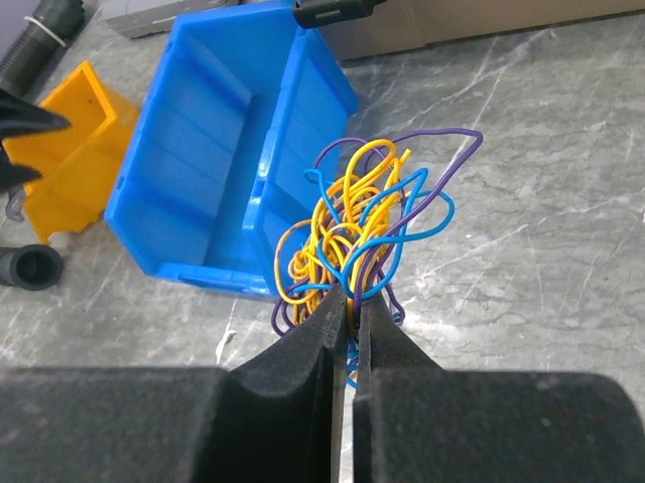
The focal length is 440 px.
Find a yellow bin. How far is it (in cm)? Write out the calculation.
Position in the image: (75, 155)
Opposite edges: (24, 207), (128, 100)
Span in the image = sqrt((128 - 24)**2 + (207 - 100)**2) = 149 px
Physical span ~ 16.2 cm
Depth = focal length * physical span / span in the image = 440 * 16.2 / 149 = 47.8 cm
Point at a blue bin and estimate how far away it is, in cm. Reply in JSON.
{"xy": [250, 103], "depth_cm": 49.0}
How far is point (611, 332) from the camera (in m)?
0.306
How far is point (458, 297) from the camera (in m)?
0.350
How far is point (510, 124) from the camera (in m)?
0.379
